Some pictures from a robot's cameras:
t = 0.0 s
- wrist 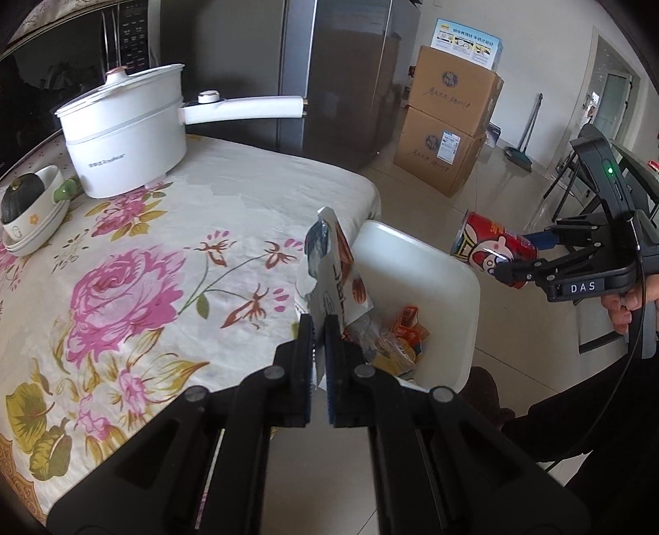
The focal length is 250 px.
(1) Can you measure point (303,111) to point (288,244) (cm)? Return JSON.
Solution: {"answer_cm": 24.9}
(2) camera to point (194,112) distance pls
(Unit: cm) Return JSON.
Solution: {"answer_cm": 31.5}
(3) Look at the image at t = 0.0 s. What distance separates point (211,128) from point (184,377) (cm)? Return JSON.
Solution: {"answer_cm": 68.5}
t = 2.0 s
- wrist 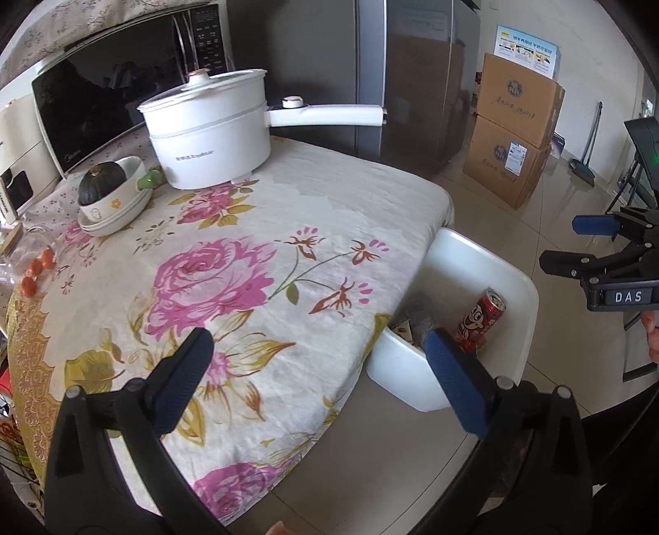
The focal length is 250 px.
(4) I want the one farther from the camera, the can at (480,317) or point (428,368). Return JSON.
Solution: {"answer": "can at (480,317)"}
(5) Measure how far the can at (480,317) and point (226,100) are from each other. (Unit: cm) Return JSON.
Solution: {"answer_cm": 52.7}
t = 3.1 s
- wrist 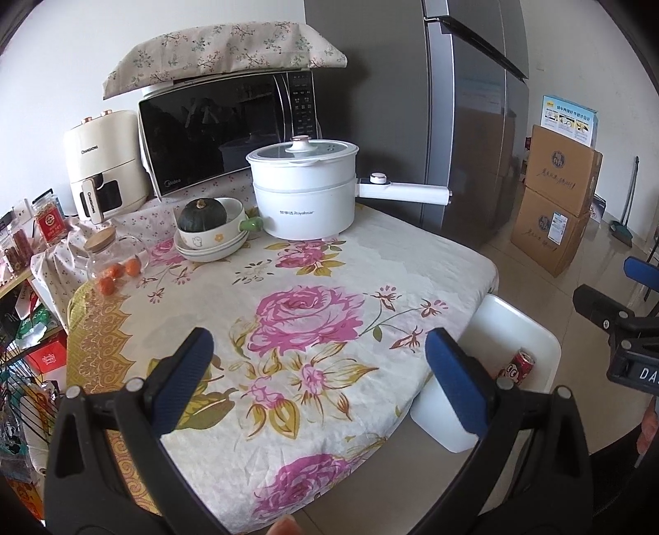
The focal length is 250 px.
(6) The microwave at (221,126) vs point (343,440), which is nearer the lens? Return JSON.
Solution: {"answer": "point (343,440)"}
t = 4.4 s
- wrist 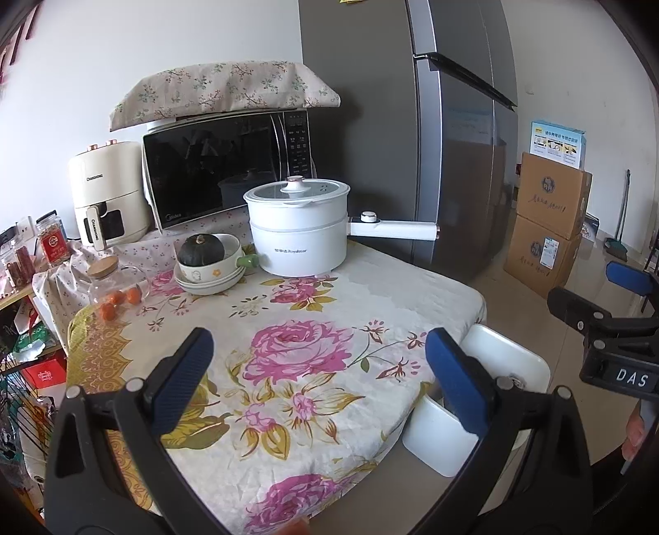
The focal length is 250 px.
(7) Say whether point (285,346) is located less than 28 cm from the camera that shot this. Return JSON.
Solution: {"answer": false}
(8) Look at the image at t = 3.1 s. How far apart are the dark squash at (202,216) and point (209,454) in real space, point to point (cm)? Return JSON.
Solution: {"answer_cm": 40.6}
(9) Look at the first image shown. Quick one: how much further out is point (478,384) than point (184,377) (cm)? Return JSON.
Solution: {"answer_cm": 24.7}
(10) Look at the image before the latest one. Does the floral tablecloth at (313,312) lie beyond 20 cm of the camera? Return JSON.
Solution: {"answer": true}
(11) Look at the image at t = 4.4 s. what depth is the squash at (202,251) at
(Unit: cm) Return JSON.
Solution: {"answer_cm": 48.5}
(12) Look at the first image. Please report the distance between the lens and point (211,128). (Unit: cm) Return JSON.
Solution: {"answer_cm": 61.7}
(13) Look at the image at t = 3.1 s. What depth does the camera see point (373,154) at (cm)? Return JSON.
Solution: {"answer_cm": 73.3}
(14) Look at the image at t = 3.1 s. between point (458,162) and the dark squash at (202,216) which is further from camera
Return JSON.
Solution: {"answer": "point (458,162)"}
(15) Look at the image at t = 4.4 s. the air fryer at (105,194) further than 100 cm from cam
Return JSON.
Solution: {"answer": false}
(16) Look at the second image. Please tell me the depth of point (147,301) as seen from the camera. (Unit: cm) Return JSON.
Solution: {"answer_cm": 25.4}
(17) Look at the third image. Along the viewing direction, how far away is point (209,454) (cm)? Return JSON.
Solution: {"answer_cm": 19.5}
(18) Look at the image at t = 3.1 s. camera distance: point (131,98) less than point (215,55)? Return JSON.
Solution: {"answer": false}
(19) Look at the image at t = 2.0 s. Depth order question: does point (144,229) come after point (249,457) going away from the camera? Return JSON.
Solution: {"answer": true}
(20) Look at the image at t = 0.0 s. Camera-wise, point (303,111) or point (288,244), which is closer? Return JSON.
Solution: {"answer": "point (288,244)"}
